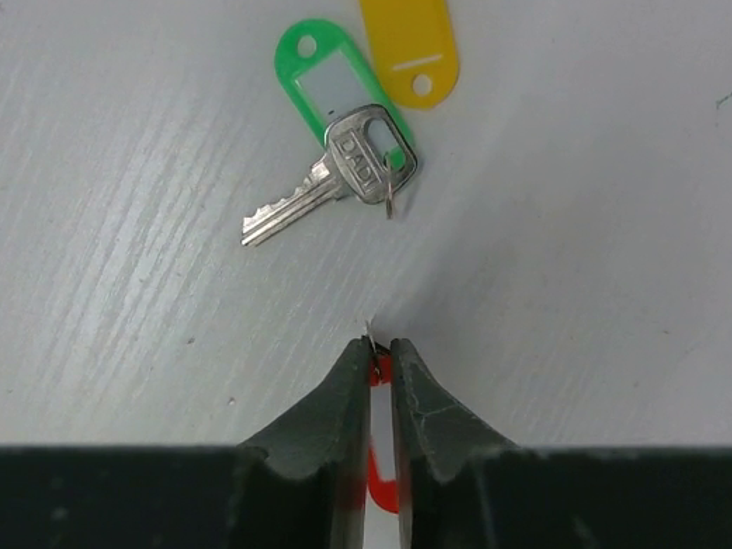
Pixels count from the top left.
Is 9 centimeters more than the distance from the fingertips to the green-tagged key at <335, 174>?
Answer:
yes
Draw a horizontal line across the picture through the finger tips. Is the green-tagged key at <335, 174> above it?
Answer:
yes
